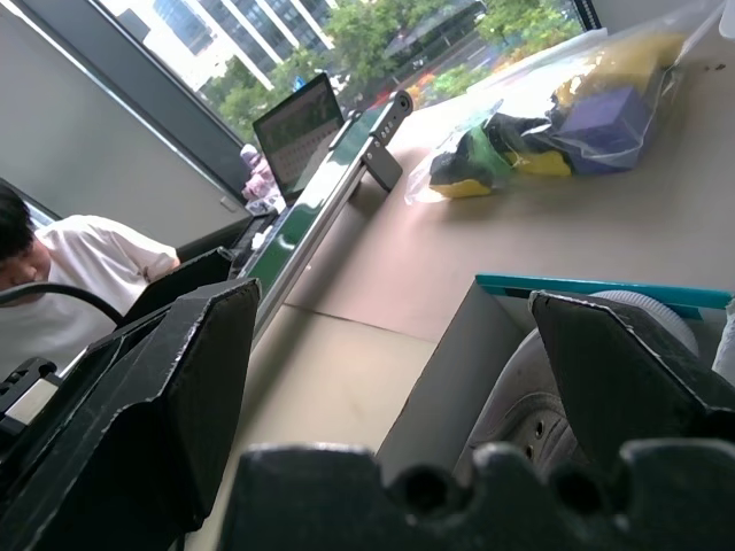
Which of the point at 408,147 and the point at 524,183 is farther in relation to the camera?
the point at 408,147

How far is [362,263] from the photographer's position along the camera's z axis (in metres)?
0.557

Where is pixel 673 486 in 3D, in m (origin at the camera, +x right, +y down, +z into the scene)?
(0.034, 0.023, 0.050)

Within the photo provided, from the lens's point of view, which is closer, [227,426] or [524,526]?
[524,526]

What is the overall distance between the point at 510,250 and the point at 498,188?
82 millimetres

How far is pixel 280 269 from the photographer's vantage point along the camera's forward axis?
503 millimetres

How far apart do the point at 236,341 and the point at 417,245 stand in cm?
42.3

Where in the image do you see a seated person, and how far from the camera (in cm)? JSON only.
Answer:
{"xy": [69, 264], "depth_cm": 99.9}

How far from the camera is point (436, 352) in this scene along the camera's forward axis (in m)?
0.279

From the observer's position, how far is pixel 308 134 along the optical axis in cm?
94.7

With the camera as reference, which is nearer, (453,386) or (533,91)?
(453,386)

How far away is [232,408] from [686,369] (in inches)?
2.89

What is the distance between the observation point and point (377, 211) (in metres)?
0.610

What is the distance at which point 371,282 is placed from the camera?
1.689ft

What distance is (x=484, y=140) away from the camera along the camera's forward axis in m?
0.421

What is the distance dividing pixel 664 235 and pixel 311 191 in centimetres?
41.8

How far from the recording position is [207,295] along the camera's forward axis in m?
0.083

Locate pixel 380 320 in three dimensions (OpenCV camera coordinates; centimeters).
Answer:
(1.7, 4.3, 45.9)
